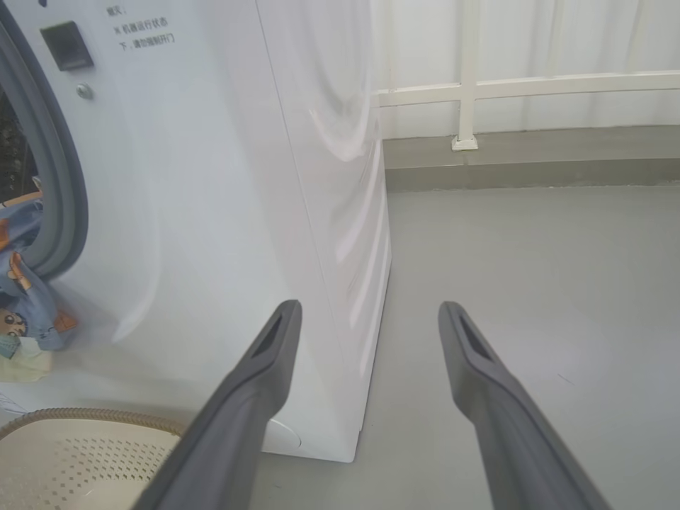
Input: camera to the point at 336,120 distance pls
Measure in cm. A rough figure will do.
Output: about 35 cm
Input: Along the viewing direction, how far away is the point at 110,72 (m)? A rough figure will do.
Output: about 0.20 m
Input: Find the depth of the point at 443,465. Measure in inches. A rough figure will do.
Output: about 16 in
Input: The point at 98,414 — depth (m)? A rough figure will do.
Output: about 0.39 m
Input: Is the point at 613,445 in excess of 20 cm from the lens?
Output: yes
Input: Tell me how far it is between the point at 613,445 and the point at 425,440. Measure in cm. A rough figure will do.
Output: about 23 cm
